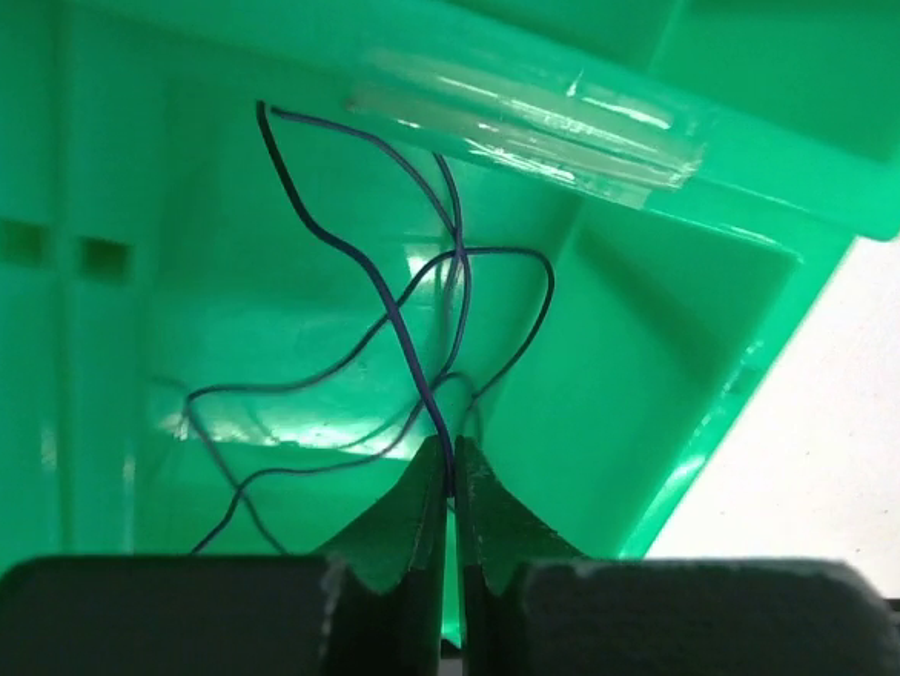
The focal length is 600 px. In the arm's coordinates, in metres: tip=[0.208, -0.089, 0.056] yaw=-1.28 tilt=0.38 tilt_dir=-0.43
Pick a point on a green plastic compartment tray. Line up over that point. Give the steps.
Green plastic compartment tray: at (140, 261)
Going straight down, the gripper lands at: (413, 353)
Gap right in the picture: about -0.048 m
Gap up in the picture: about 0.067 m
Picture right, in the arm's axes = (cos(yaw), sin(yaw)) = (cos(-1.28), sin(-1.28)) = (0.287, -0.958)
Picture up, in the arm's axes = (-sin(yaw), cos(yaw)) = (0.958, 0.287)
Move = gap right * picture right + gap up * picture up = -0.048 * (0.287, -0.958) + 0.067 * (0.958, 0.287) = (0.050, 0.065) m
Goal = tip + move = (0.208, -0.089) + (0.050, 0.065) = (0.258, -0.024) m
Length of the move = sqrt(0.050^2 + 0.065^2) = 0.082 m
Already lined up (within 0.02 m)? 0.082 >= 0.02, so no
